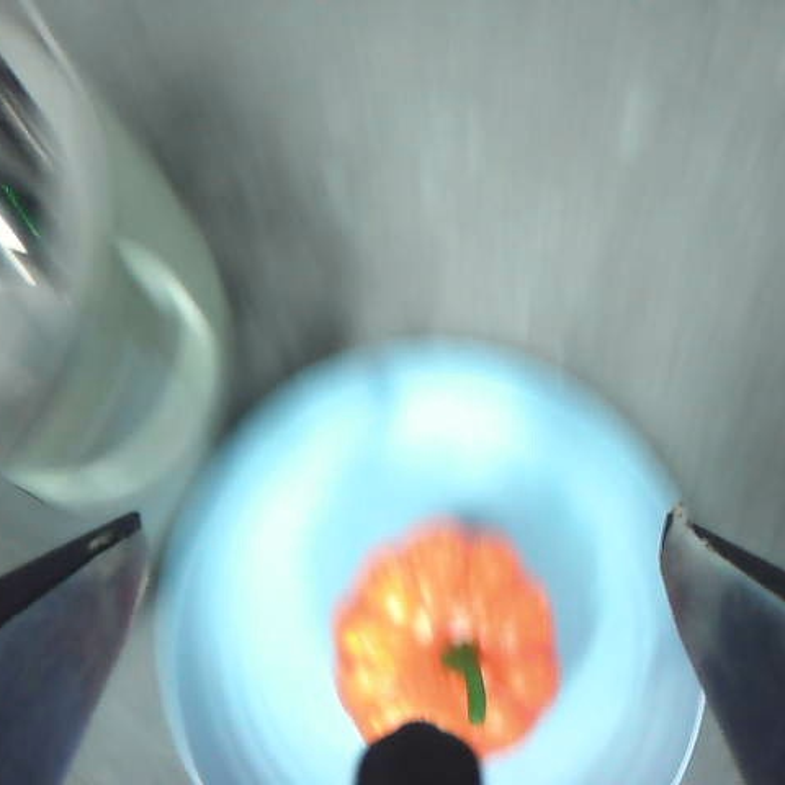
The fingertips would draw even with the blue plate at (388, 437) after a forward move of 6.6 in.
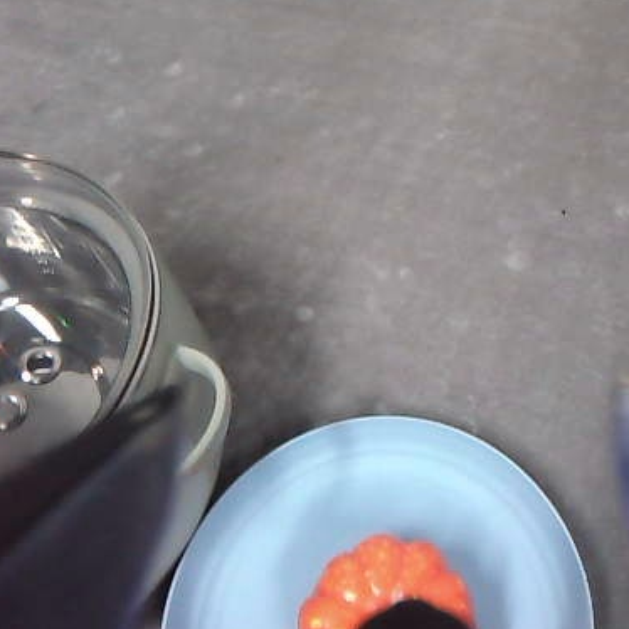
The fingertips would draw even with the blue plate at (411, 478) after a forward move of 8.8 in.
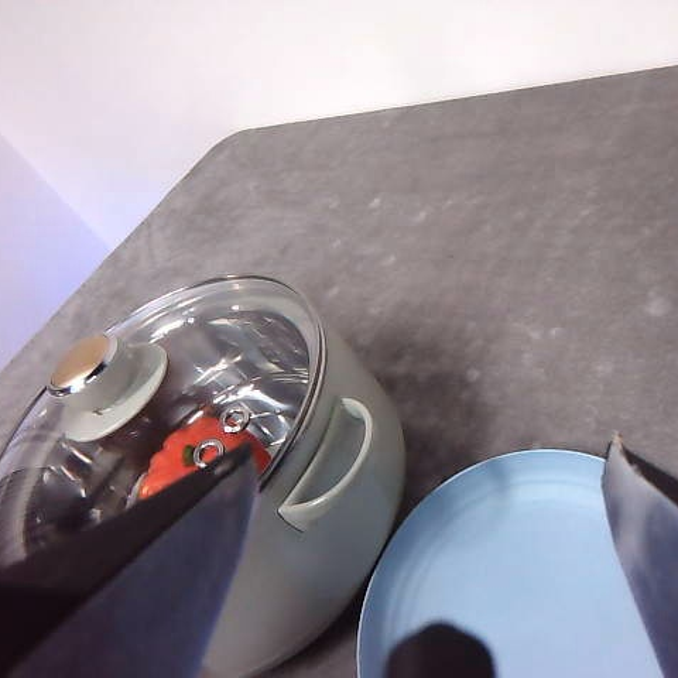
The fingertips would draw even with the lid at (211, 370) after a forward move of 12.7 in.
